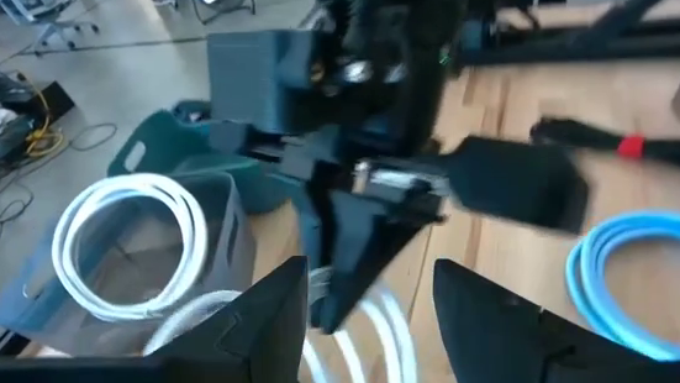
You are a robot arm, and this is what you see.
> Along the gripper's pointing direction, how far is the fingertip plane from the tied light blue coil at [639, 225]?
About 19.2 centimetres, forward only.
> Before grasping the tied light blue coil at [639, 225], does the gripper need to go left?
No.
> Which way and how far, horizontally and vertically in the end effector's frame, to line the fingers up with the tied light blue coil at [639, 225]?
Shift 23.0 centimetres right and 6.6 centimetres down.
